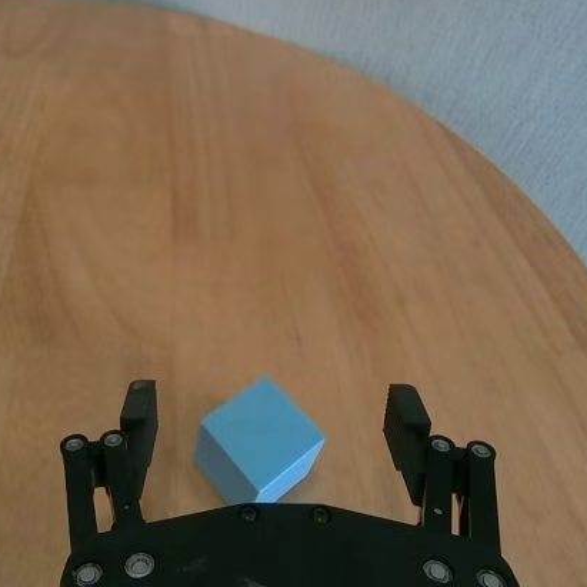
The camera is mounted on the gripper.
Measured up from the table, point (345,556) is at 10 centimeters.
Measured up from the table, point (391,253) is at 0 centimeters.
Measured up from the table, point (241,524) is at 9 centimeters.
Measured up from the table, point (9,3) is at 0 centimeters.
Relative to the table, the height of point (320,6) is 4 centimeters.
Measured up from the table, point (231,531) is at 9 centimeters.
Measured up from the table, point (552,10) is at 8 centimeters.
